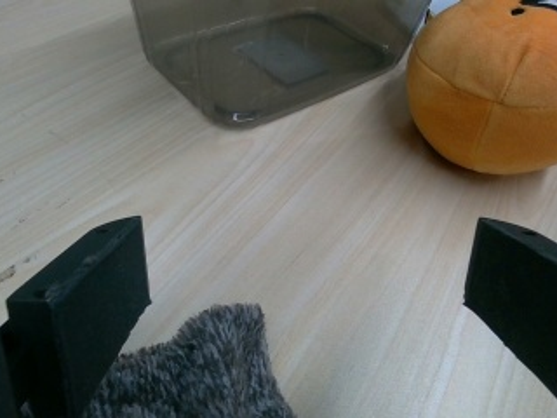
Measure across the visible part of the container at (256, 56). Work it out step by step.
Physical span ≈ 19.3 cm
Opposite edges: (152, 63), (394, 63)
Apparent span = 394 - 152 = 242 px
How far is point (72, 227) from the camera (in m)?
0.192
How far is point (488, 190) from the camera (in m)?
0.240
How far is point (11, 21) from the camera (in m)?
0.314
